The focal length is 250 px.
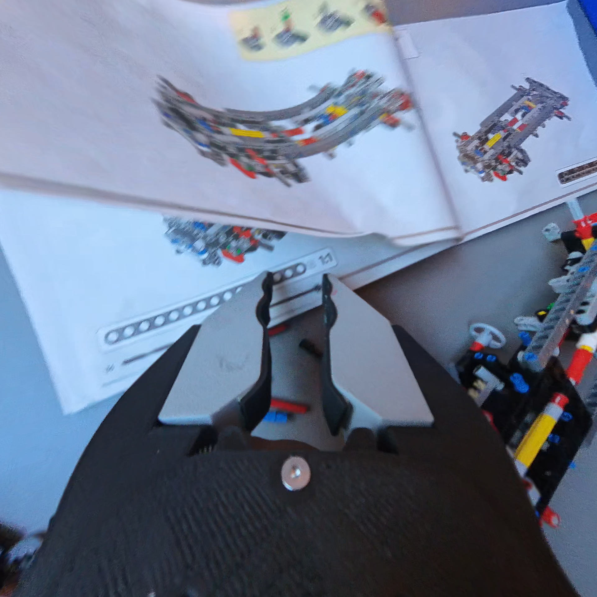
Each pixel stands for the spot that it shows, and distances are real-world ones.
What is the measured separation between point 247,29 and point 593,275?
0.904 feet

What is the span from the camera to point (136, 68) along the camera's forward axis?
12.5 cm

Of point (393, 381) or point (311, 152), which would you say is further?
point (311, 152)

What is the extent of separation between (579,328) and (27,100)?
1.015ft

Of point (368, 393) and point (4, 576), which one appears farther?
point (4, 576)

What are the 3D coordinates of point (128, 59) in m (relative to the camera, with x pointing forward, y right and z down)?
(0.124, -0.084, -0.118)

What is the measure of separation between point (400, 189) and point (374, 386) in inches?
5.35

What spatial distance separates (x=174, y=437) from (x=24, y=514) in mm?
144

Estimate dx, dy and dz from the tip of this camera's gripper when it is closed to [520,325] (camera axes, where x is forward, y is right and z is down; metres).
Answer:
(0.048, 0.178, 0.037)

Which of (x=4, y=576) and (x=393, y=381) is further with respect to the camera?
(x=4, y=576)

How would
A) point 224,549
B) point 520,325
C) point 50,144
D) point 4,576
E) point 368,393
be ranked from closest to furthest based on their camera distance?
point 224,549, point 368,393, point 50,144, point 4,576, point 520,325

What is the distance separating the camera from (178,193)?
11.1 centimetres

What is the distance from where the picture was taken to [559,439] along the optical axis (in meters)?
0.140

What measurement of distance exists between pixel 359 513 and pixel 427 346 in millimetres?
164

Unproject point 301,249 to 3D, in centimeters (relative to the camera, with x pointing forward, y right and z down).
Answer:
(16.4, 0.2, -3.2)

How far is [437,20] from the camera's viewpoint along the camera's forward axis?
0.755 feet

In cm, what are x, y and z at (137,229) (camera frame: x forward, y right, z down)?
(14.7, -9.5, -4.1)

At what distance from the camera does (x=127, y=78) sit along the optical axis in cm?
11.9

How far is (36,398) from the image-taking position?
0.429 feet

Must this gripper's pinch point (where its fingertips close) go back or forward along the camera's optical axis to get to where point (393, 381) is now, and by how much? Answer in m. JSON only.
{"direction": "back", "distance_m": 0.079}

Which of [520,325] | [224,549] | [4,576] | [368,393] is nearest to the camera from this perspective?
[224,549]

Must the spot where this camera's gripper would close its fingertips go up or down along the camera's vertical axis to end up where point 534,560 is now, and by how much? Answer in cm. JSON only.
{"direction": "down", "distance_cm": 5.9}

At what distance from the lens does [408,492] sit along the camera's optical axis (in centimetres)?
4.7

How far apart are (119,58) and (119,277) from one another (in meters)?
0.107

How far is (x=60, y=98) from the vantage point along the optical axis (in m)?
0.101

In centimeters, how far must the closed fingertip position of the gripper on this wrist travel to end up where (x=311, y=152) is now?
7.7

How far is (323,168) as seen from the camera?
15.6cm
